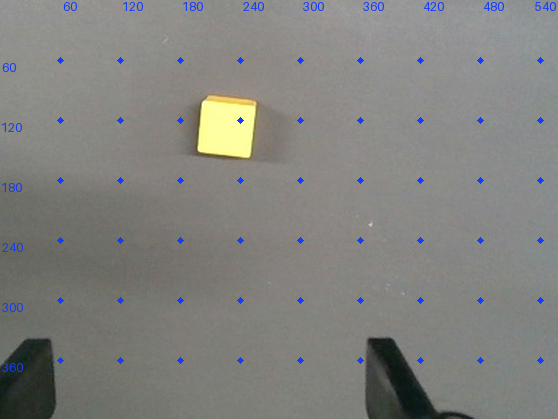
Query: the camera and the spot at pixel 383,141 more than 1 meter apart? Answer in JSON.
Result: {"result": false}
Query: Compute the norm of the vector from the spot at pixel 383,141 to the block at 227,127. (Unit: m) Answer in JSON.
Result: {"result_m": 0.165}
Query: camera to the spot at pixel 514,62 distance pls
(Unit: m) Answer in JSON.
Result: {"result_m": 0.538}
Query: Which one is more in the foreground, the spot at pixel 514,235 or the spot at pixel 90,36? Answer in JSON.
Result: {"result": "spot at pixel 90,36"}
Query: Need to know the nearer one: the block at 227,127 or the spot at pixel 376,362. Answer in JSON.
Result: {"result": "spot at pixel 376,362"}
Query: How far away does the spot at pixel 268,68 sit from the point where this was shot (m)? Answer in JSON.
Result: {"result_m": 0.529}
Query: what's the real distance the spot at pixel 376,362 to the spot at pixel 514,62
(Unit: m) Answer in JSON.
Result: {"result_m": 0.483}
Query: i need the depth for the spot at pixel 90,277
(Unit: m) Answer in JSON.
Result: {"result_m": 0.583}
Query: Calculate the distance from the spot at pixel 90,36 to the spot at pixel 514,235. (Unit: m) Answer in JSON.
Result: {"result_m": 0.486}
